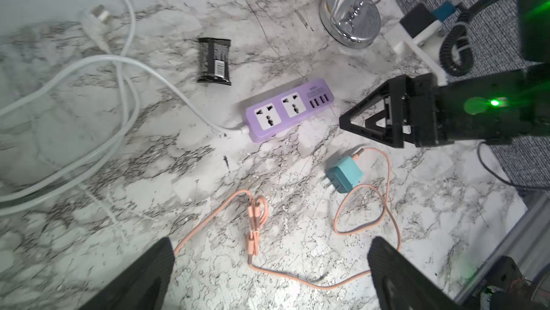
Q1. Working up from the photo's lower edge, would the purple power strip seen at (282,111) be met later than the teal charger cube seen at (346,174)?
A1. yes

Q2. If a vertical line through the gripper splits the frame and I delete the piece lacking the teal charger cube seen at (346,174), is it the right or left piece that gets deleted?
A2. left

